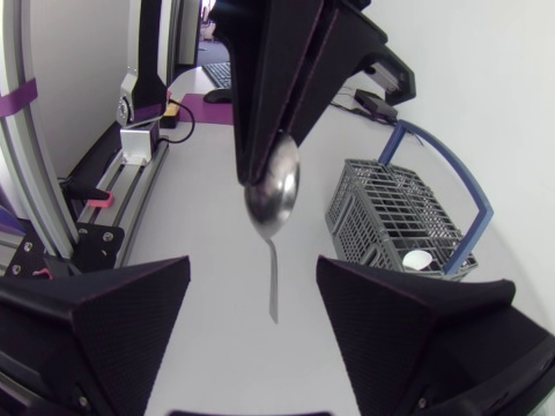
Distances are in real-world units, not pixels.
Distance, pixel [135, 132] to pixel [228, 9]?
Around 374 mm
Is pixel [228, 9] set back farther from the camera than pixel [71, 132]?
No
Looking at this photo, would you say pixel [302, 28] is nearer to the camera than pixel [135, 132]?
Yes
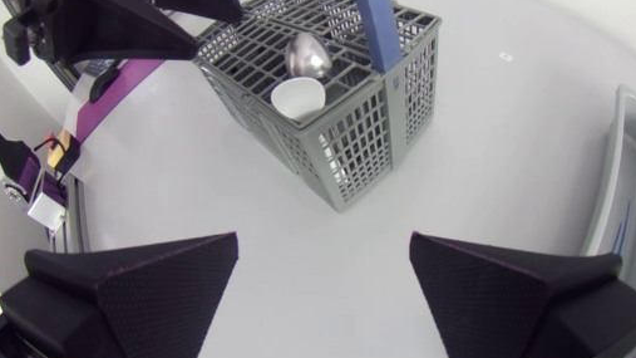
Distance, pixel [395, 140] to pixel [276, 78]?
Around 104 mm
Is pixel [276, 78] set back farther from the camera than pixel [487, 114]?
No
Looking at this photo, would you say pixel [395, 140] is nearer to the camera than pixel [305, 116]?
No
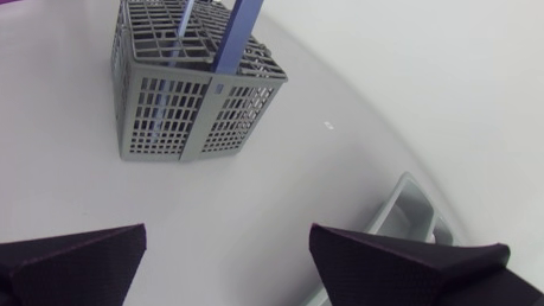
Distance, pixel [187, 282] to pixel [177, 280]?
Around 9 mm
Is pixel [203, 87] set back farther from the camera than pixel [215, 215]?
No
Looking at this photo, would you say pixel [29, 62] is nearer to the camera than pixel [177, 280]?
No
